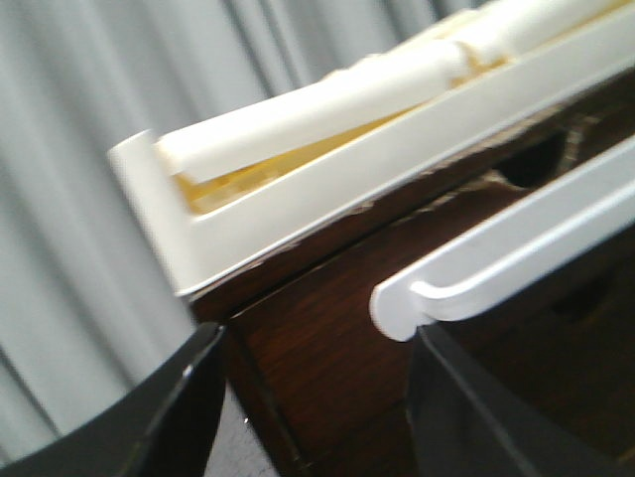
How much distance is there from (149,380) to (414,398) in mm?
53

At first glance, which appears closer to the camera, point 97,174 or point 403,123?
point 403,123

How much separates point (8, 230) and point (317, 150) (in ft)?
2.019

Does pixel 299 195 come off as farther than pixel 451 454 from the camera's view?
Yes

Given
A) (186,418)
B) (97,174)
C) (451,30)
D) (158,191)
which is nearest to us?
(186,418)

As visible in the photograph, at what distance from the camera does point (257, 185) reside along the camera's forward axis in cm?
21.7

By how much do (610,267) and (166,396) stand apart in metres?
0.243

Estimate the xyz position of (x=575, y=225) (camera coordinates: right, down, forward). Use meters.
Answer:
(0.109, 0.004, 0.207)

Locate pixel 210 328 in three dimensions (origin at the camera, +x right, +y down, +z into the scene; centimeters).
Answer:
(-2.3, 2.3, 10.2)

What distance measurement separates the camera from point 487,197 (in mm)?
231

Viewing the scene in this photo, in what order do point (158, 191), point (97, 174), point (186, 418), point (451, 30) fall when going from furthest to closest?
point (97, 174) > point (451, 30) > point (158, 191) > point (186, 418)

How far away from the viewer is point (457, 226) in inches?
9.00

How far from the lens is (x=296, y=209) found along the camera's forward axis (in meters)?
0.217

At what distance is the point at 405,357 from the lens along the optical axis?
0.753 feet

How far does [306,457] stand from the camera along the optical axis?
0.224 meters

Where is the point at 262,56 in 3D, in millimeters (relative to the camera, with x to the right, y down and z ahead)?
(-79, -225, 686)

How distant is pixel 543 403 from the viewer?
0.254 m

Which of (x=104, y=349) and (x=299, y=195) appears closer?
(x=299, y=195)

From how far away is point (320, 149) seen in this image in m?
0.225

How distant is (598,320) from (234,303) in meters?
0.187

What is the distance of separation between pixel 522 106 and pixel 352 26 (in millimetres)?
527

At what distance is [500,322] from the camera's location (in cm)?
23.9

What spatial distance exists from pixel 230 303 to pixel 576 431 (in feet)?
0.651
